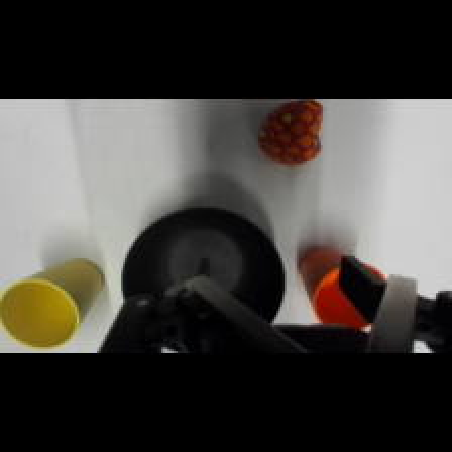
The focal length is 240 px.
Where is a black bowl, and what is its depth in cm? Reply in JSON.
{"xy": [243, 259], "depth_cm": 31.5}
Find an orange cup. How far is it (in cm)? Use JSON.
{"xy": [321, 269], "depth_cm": 26.2}
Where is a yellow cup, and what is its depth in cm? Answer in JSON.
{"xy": [43, 311], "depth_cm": 28.7}
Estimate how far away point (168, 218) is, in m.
0.25
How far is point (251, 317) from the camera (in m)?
0.08
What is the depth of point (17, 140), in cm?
27.8
